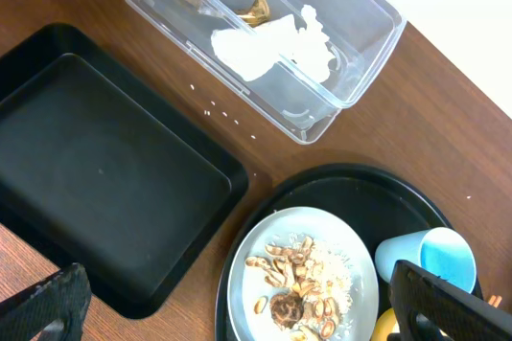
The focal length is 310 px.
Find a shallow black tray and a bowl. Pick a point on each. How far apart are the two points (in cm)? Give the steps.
Shallow black tray: pixel (67, 149), depth ≈ 32.9 cm
Bowl: pixel (295, 222), depth ≈ 37.2 cm
Gap across the image ≈ 26.4 cm
Depth gap = 37.2 − 32.9 = 4.3 cm
Straight-line distance = √(gap across the image² + depth gap²) = √(26.4² + 4.3²) = 26.7 cm
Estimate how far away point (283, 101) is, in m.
0.405
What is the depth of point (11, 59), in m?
0.307
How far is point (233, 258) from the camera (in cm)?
33.2
